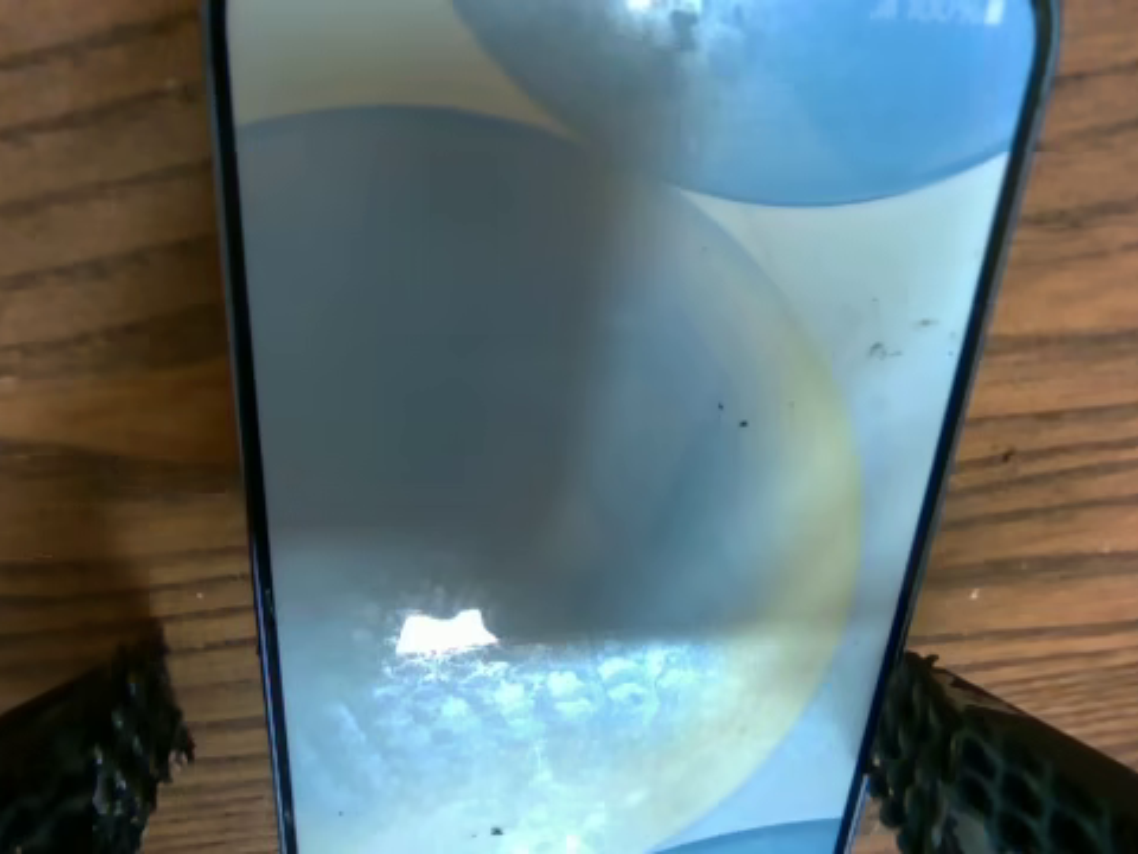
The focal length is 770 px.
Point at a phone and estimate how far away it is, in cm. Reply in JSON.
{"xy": [619, 221], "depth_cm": 7.2}
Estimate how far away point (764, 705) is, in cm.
9.4
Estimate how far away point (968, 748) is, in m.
0.080
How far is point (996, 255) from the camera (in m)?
0.078
